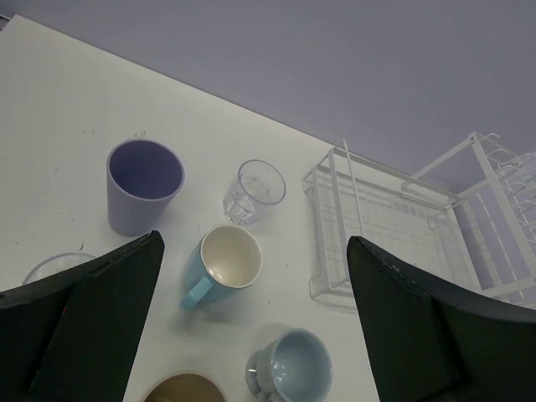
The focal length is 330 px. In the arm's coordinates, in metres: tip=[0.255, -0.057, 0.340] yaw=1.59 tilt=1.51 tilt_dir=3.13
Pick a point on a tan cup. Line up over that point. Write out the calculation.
Tan cup: pixel (185, 387)
Spot straight below the gripper: (129, 359)
Error right in the image ≈ 0.046 m
Error up in the image ≈ -0.035 m
Image right, in the arm's axes = (cos(yaw), sin(yaw)) = (cos(1.59), sin(1.59)) = (-0.019, 1.000)
Image up, in the arm's axes = (-sin(yaw), cos(yaw)) = (-1.000, -0.019)
Move = error right × image right + error up × image up = 0.046 × (-0.019, 1.000) + (-0.035) × (-1.000, -0.019) = (0.034, 0.047) m
Target = tip + move = (0.255, -0.057) + (0.034, 0.047) = (0.289, -0.010) m
Length of the move = √(0.034² + 0.047²) = 0.058 m
Lined up before the move (within 0.02 m)? 0.058 ≥ 0.02, so no
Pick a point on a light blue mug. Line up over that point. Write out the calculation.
Light blue mug: pixel (226, 260)
Spot straight below the gripper: (129, 359)
Error right in the image ≈ 0.086 m
Error up in the image ≈ 0.122 m
Image right, in the arm's axes = (cos(yaw), sin(yaw)) = (cos(1.59), sin(1.59)) = (-0.019, 1.000)
Image up, in the arm's axes = (-sin(yaw), cos(yaw)) = (-1.000, -0.019)
Move = error right × image right + error up × image up = 0.086 × (-0.019, 1.000) + 0.122 × (-1.000, -0.019) = (-0.124, 0.084) m
Target = tip + move = (0.255, -0.057) + (-0.124, 0.084) = (0.131, 0.027) m
Length of the move = √((-0.124)² + 0.084²) = 0.150 m
Lined up before the move (within 0.02 m)? 0.150 ≥ 0.02, so no
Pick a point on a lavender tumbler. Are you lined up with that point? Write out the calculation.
Lavender tumbler: pixel (146, 172)
Spot straight below the gripper: (129, 359)
Error right in the image ≈ -0.044 m, ignoring height (the point only appears right of the landing spot because of the viewpoint)
Error up in the image ≈ 0.214 m
Image right, in the arm's axes = (cos(yaw), sin(yaw)) = (cos(1.59), sin(1.59)) = (-0.019, 1.000)
Image up, in the arm's axes = (-sin(yaw), cos(yaw)) = (-1.000, -0.019)
Move = error right × image right + error up × image up = -0.044 × (-0.019, 1.000) + 0.214 × (-1.000, -0.019) = (-0.213, -0.048) m
Target = tip + move = (0.255, -0.057) + (-0.213, -0.048) = (0.042, -0.105) m
Length of the move = √((-0.213)² + (-0.048)²) = 0.218 m
Lined up (within 0.02 m)? 0.218 ≥ 0.02, so no
